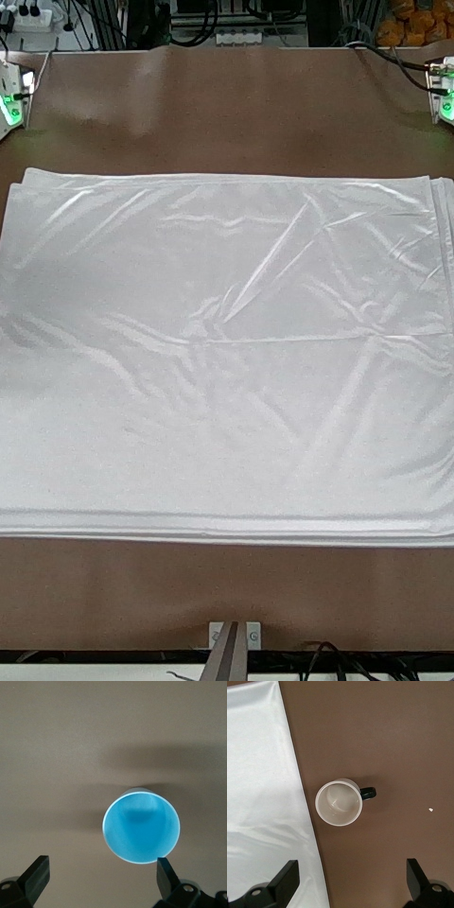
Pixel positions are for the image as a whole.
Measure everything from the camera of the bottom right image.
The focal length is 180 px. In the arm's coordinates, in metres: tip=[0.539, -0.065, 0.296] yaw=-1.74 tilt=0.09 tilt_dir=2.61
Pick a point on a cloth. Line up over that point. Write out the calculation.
Cloth: at (256, 789)
Spot straight below the gripper: (361, 803)
Offset right in the picture ≈ -0.266 m
Offset up in the picture ≈ 0.020 m
Picture right, in the arm's axes = (cos(yaw), sin(yaw)) = (cos(-1.74), sin(-1.74)) = (-0.168, -0.986)
Picture up, in the arm's axes = (-sin(yaw), cos(yaw)) = (0.986, -0.168)
Move = offset right × picture right + offset up × picture up = -0.266 × (-0.168, -0.986) + 0.020 × (0.986, -0.168) = (0.064, 0.259) m
New position = tip + move = (0.539, -0.065) + (0.064, 0.259) = (0.603, 0.194) m
Distance to move = √(0.064² + 0.259²) = 0.267 m
Lined up to begin with (within 0.02 m)? 0.267 ≥ 0.02, so no
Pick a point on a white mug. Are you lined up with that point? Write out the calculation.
White mug: at (339, 801)
Spot straight below the gripper: (361, 803)
Offset right in the picture ≈ -0.061 m
Offset up in the picture ≈ -0.012 m
Picture right, in the arm's axes = (cos(yaw), sin(yaw)) = (cos(-1.74), sin(-1.74)) = (-0.168, -0.986)
Picture up, in the arm's axes = (-sin(yaw), cos(yaw)) = (0.986, -0.168)
Move = offset right × picture right + offset up × picture up = -0.061 × (-0.168, -0.986) + (-0.012) × (0.986, -0.168) = (-0.002, 0.062) m
New position = tip + move = (0.539, -0.065) + (-0.002, 0.062) = (0.537, -0.003) m
Distance to move = √((-0.002)² + 0.062²) = 0.062 m
Lined up (within 0.02 m)? 0.062 ≥ 0.02, so no
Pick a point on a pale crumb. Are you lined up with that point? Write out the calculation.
Pale crumb: at (430, 810)
Spot straight below the gripper: (361, 803)
Offset right in the picture ≈ 0.169 m
Offset up in the picture ≈ -0.039 m
Picture right, in the arm's axes = (cos(yaw), sin(yaw)) = (cos(-1.74), sin(-1.74)) = (-0.168, -0.986)
Picture up, in the arm's axes = (-sin(yaw), cos(yaw)) = (0.986, -0.168)
Move = offset right × picture right + offset up × picture up = 0.169 × (-0.168, -0.986) + (-0.039) × (0.986, -0.168) = (-0.067, -0.160) m
New position = tip + move = (0.539, -0.065) + (-0.067, -0.160) = (0.472, -0.225) m
Distance to move = √((-0.067)² + (-0.160)²) = 0.173 m
Lined up (within 0.02 m)? 0.173 ≥ 0.02, so no
